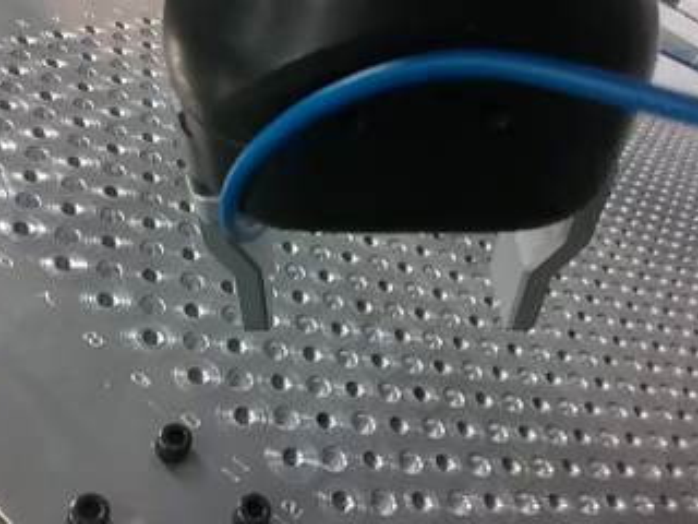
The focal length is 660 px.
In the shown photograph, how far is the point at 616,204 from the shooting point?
0.455 metres

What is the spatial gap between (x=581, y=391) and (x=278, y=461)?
15.0 cm

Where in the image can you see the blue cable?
[478, 68]

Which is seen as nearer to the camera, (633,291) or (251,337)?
(251,337)

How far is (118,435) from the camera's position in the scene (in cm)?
18.4

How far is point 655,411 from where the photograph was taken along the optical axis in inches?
11.93

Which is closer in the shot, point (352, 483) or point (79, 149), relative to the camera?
point (352, 483)

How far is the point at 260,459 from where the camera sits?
0.198 metres

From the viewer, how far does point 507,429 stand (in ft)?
0.826

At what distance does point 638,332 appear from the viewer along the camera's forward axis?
13.53 inches

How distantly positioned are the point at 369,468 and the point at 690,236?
0.356 meters

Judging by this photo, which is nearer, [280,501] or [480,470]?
[280,501]

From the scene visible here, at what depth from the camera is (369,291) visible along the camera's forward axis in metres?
0.277

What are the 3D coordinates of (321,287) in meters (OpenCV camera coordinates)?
(-0.011, 0.010, 0.267)

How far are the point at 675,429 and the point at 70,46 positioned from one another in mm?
330

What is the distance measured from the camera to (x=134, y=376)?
201 mm

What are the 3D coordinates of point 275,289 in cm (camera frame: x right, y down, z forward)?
(-2.8, 1.1, 25.6)

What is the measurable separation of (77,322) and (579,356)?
0.219 meters
